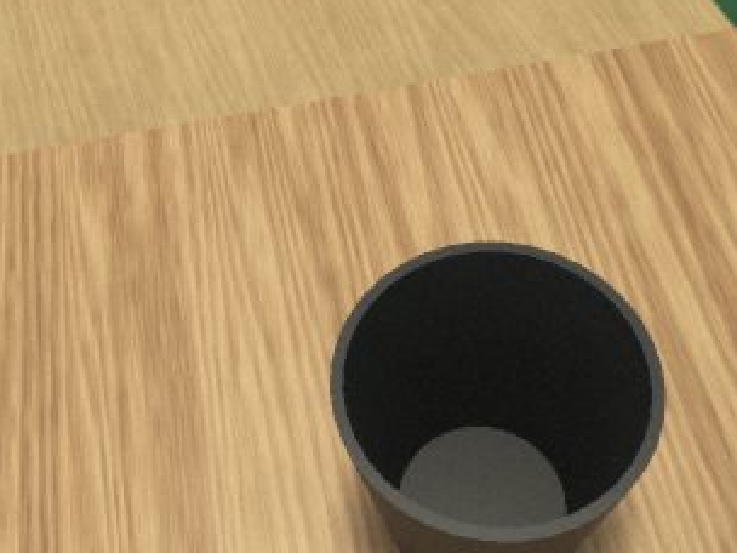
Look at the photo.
Distance of the cup at (495, 411) relative to the point at (466, 408) (cm)?
Answer: ~0.9 cm
Distance of the point at (381, 52) relative to the point at (706, 297) (cm)?
Answer: ~15.4 cm
Distance of the point at (59, 268) relative to the point at (478, 13) (cm)?
Answer: ~19.0 cm
Distance of the point at (464, 265) relative to the point at (495, 365) (cm)?
Answer: ~4.4 cm
Depth to the cup at (495, 411), please. In cm, please.
Answer: The cup at (495, 411) sits about 33.3 cm away.
How far from the camera would you say the point at (495, 365) is (cm)?
Answer: Roughly 31.7 cm from the viewpoint.
Depth to the point at (464, 265), please. In cm, please.
Answer: Looks like 28.5 cm.
